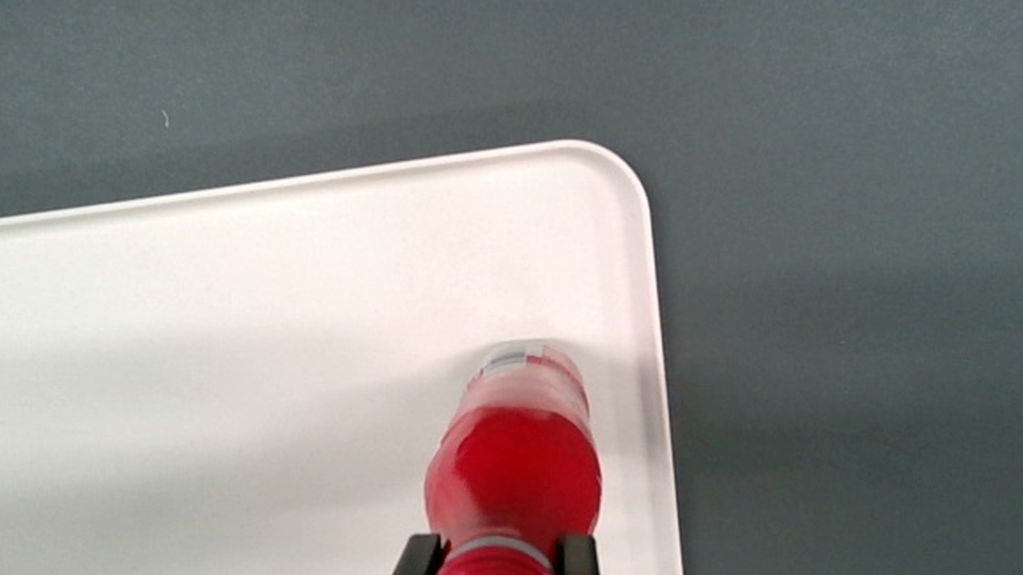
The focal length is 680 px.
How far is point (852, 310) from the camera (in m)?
0.31
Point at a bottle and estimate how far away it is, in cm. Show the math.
Position in the image: (514, 480)
Edges: (433, 529), (591, 532)
Size in the image = sqrt((591 - 433)**2 + (532 - 529)**2) = 158 px
Actual size ~ 3.7 cm
Distance from the camera = focal length * actual size / size in the image = 680 * 3.7 / 158 = 15.9 cm
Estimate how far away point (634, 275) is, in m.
0.30
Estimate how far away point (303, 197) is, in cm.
29.3
